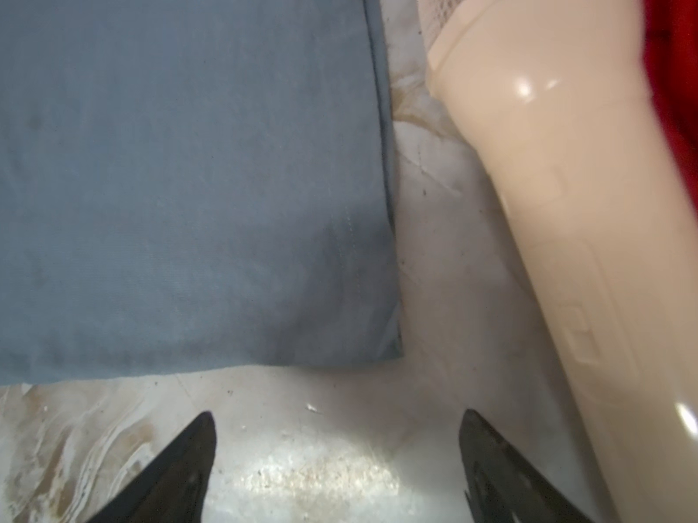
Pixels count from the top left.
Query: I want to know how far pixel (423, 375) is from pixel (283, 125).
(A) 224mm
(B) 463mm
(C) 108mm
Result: C
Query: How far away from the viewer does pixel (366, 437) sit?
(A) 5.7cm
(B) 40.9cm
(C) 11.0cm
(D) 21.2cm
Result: C
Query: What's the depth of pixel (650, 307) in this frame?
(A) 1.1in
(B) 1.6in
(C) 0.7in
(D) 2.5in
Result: D
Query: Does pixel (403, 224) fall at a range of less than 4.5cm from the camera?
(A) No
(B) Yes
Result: A
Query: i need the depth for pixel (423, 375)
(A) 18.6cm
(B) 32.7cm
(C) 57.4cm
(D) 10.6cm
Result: D
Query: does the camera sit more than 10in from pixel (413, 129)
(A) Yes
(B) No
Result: B
